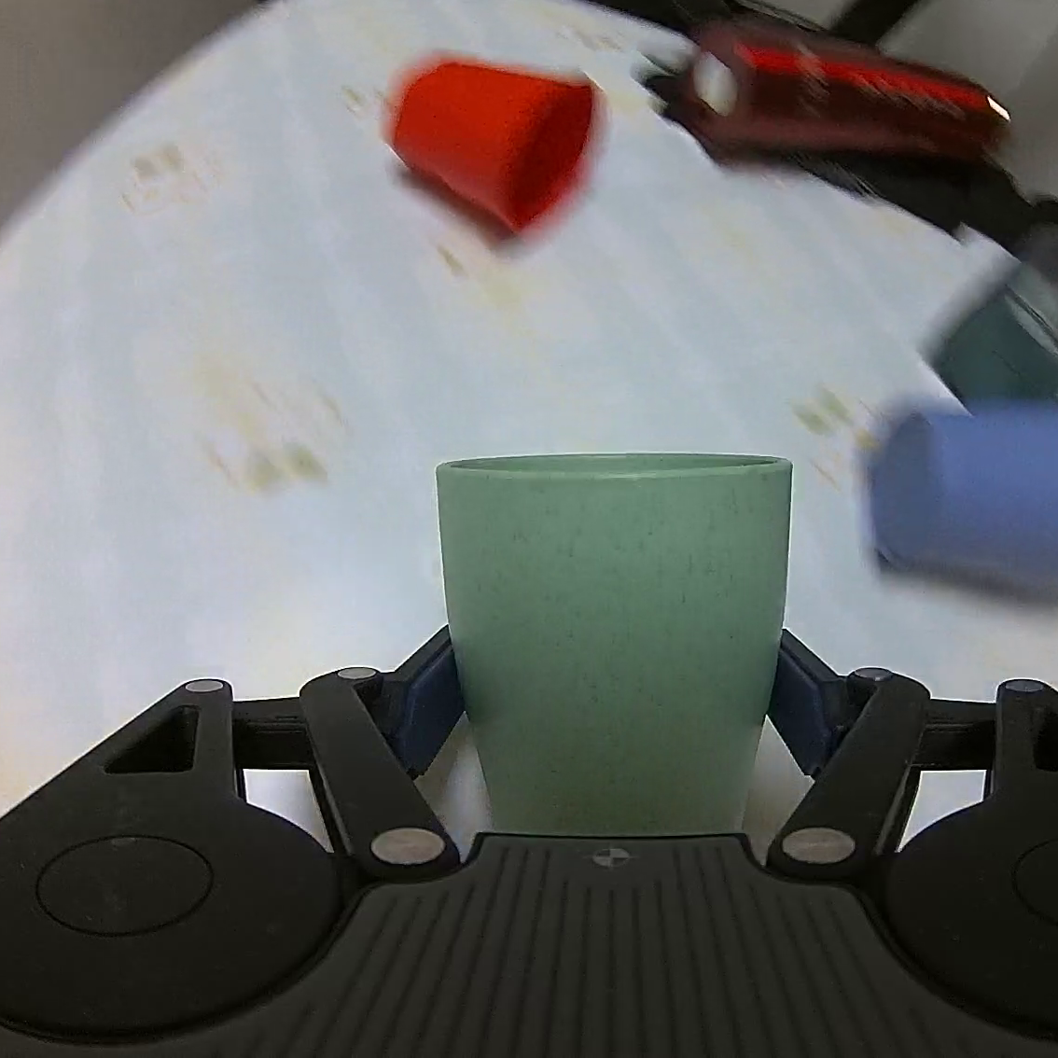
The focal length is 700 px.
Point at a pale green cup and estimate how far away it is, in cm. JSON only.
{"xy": [613, 592], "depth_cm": 10.2}
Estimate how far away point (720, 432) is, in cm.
23.9
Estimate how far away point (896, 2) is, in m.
0.559
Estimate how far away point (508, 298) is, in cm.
24.2
